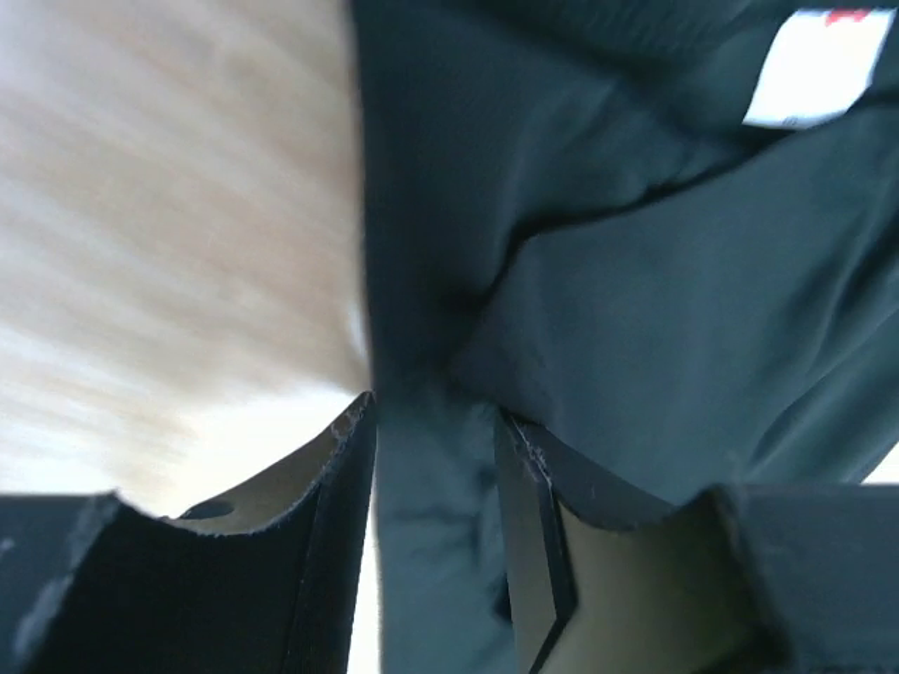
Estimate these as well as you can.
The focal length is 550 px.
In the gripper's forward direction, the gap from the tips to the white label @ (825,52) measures 5.6 cm.
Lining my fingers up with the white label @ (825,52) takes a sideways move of 9.5 cm to the right.
